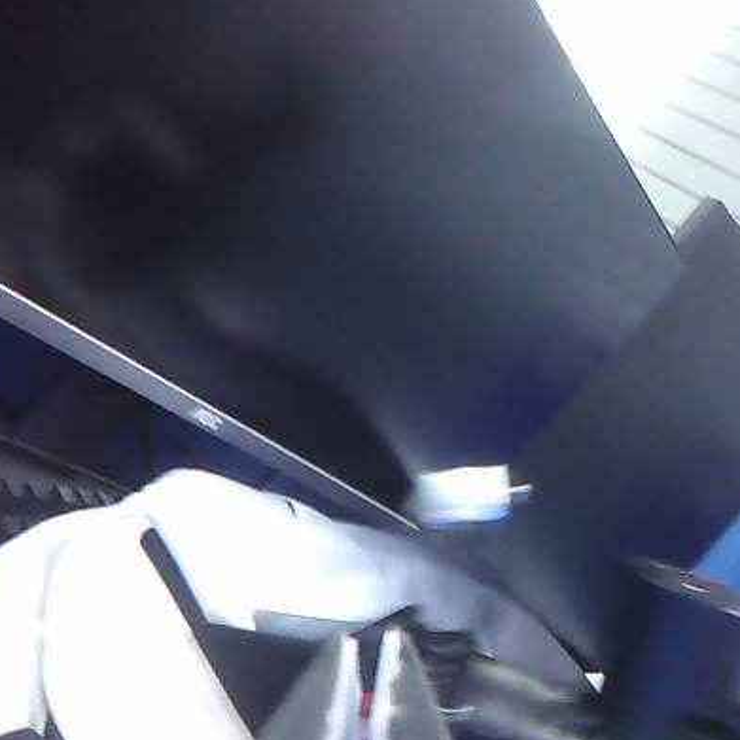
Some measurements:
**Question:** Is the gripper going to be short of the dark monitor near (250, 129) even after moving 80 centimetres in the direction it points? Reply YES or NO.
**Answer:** NO.

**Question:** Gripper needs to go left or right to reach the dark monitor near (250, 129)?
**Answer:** Hmm, left.

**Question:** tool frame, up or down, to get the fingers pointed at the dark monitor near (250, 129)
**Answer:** The gripper should go down.

